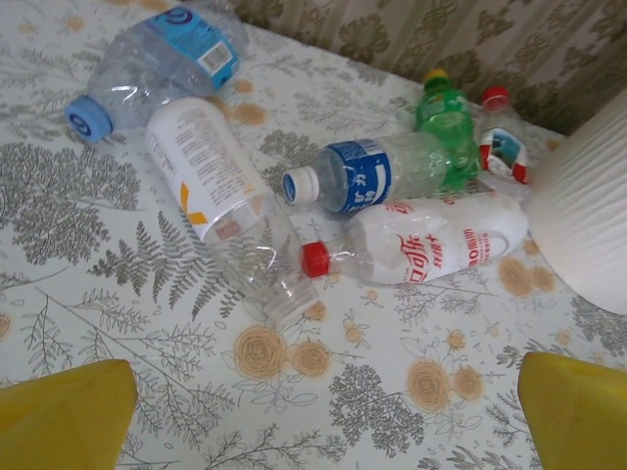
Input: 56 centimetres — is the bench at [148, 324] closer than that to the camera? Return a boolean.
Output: true
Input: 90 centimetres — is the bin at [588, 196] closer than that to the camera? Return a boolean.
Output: true
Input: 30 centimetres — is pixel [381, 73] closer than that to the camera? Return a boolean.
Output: false
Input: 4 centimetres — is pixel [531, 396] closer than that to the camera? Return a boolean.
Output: false
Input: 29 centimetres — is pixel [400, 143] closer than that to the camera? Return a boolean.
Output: false
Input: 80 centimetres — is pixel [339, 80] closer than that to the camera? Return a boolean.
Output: true
